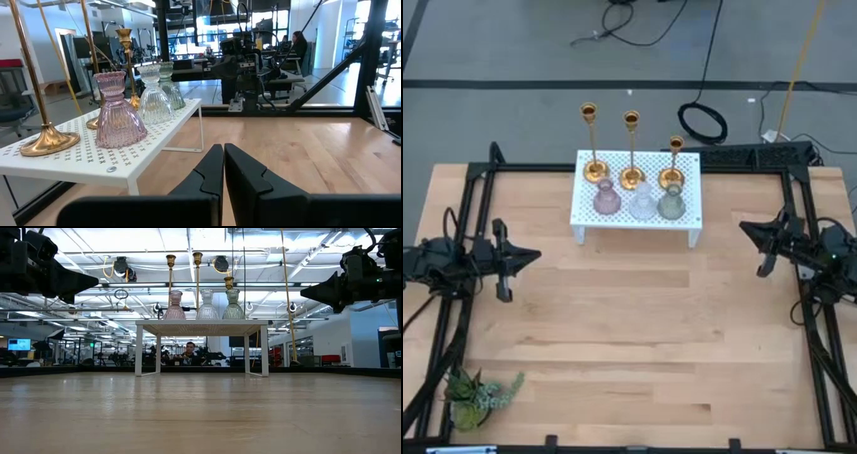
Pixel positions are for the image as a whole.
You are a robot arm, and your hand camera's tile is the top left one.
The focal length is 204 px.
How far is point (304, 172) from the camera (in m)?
0.408
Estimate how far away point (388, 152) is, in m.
0.459
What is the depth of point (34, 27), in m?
4.607
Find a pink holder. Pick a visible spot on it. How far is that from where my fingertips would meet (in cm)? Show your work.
Where the fingertips would meet: pixel (220, 150), depth: about 11.0 cm
Pink holder: pixel (118, 113), depth: about 26.0 cm
Forward = object depth - fingertip depth = 26.0 - 11.0 = 15.0 cm
Right of the fingertips: about -11.8 cm
Down from the fingertips: about -2.1 cm
Straight-line distance = sqrt(forward^2 + right^2 + down^2) = sqrt(15.0^2 + (-11.8)^2 + (-2.1)^2) = 19.2 cm
